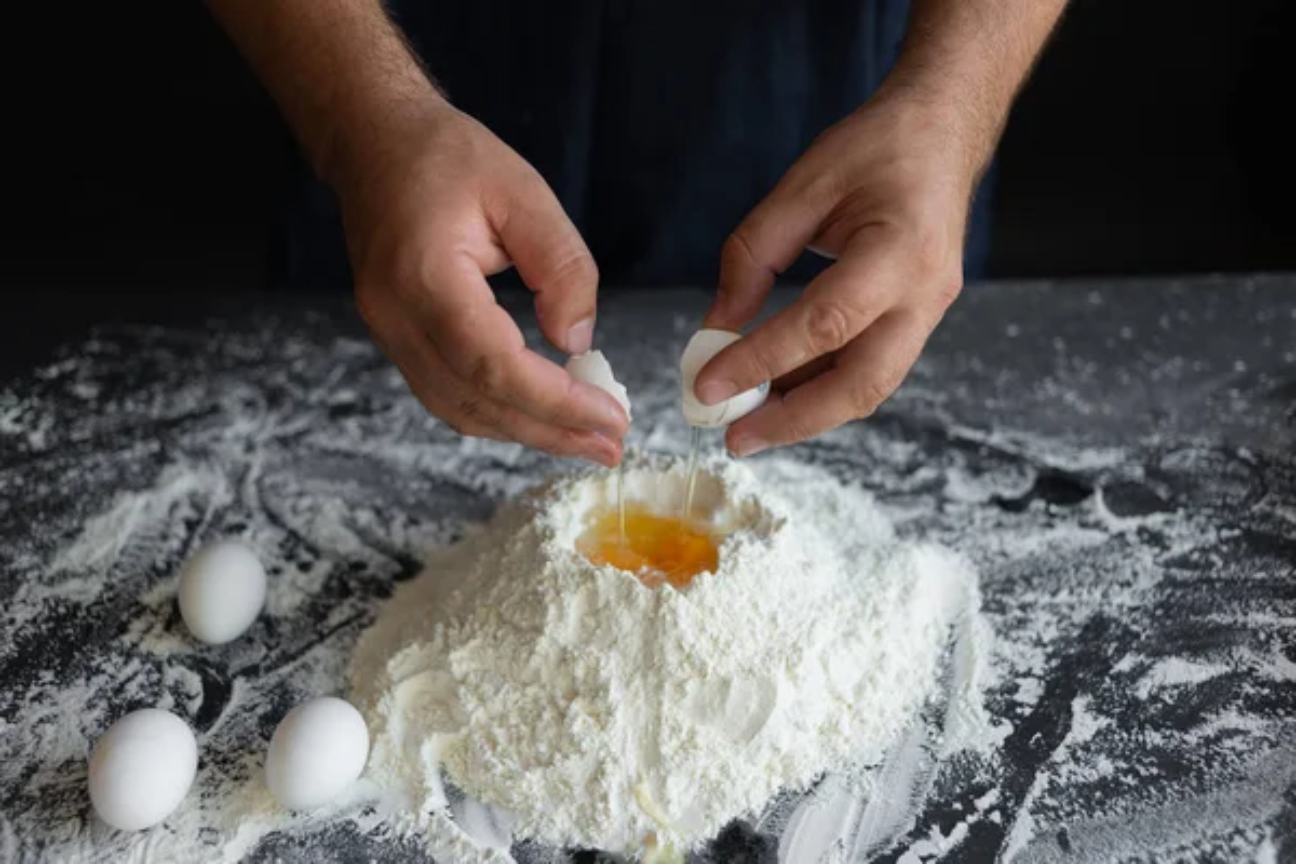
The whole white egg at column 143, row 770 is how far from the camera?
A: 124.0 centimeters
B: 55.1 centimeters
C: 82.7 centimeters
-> C
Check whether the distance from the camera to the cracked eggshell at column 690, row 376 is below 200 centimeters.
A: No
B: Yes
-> B
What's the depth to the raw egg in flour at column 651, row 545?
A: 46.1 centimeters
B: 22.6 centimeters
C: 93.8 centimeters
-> C
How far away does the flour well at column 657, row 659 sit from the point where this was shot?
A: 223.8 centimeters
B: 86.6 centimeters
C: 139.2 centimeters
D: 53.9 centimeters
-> B
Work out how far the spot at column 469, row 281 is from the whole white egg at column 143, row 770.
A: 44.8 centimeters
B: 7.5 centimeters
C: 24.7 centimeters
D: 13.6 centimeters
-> C
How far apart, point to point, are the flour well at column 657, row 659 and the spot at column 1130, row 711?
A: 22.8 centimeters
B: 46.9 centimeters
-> A
